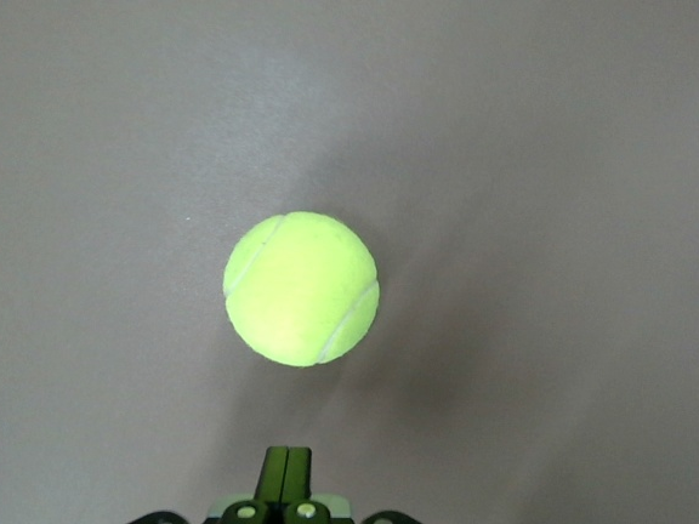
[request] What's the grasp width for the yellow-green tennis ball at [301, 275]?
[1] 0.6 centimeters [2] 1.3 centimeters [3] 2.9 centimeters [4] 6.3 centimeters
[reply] [4]
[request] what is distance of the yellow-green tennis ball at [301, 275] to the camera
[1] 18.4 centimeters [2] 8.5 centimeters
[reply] [1]
